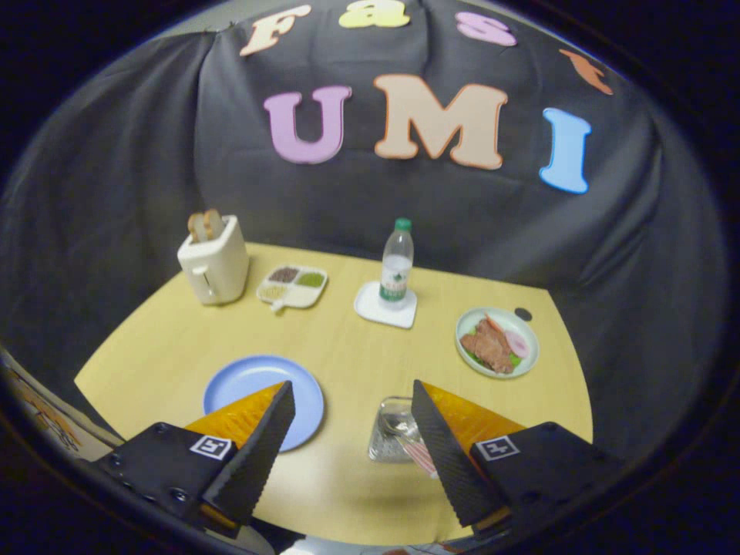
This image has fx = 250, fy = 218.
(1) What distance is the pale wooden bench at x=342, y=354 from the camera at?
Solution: ~45.1 centimetres
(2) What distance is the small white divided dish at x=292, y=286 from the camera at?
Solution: ~59.0 centimetres
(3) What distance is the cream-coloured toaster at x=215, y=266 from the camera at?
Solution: ~47.3 centimetres
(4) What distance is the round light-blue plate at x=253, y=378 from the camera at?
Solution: ~37.7 centimetres
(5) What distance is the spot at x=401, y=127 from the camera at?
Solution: ~53.4 centimetres
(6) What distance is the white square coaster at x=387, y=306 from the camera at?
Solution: ~55.1 centimetres
